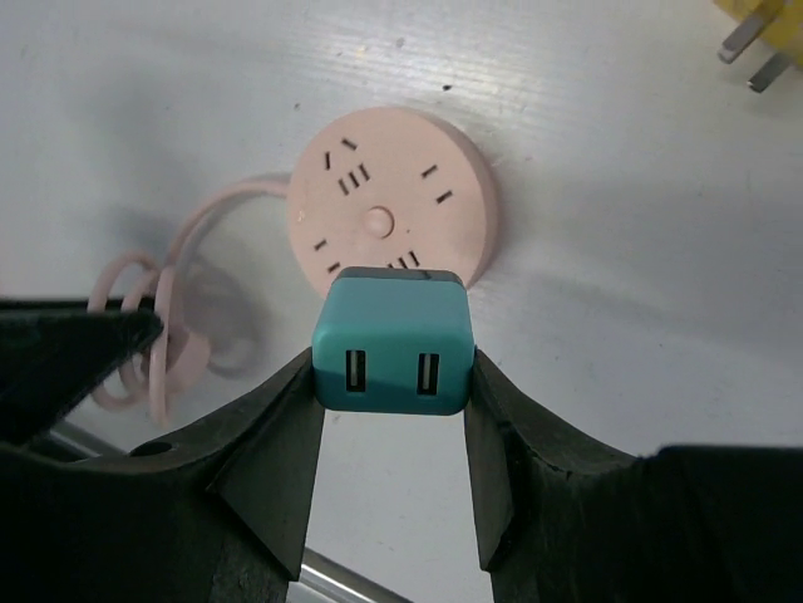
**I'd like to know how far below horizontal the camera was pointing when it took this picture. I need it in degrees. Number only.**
63

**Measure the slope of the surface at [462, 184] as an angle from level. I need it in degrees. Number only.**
1

